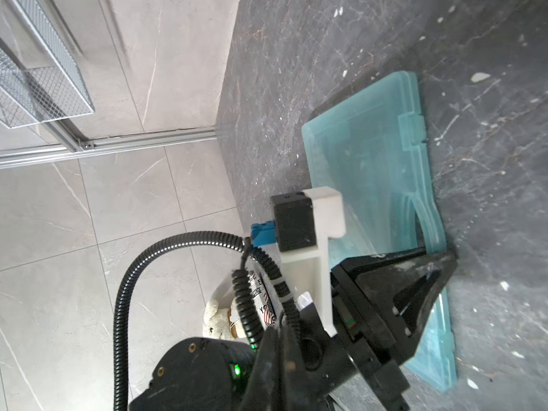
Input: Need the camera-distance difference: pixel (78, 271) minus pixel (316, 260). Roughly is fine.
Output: 55 centimetres.
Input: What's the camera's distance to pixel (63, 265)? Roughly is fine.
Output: 69 centimetres from the camera.
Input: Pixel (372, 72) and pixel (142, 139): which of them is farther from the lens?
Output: My answer is pixel (142, 139).
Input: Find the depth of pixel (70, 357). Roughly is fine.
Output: 66 centimetres, roughly.
